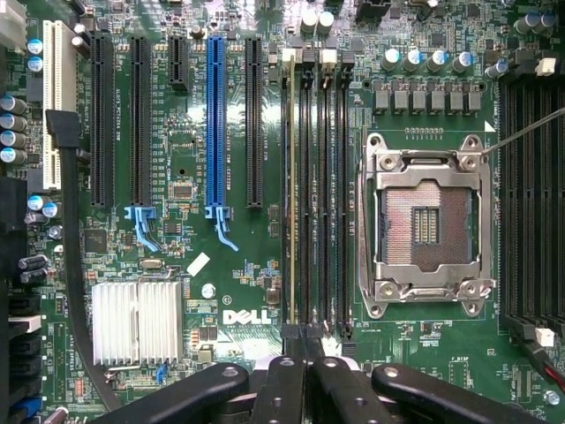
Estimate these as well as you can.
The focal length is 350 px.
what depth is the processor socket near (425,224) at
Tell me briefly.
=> I'd estimate 19.3 centimetres.
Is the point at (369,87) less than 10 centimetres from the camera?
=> No
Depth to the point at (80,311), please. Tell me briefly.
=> The depth is 18.5 centimetres.
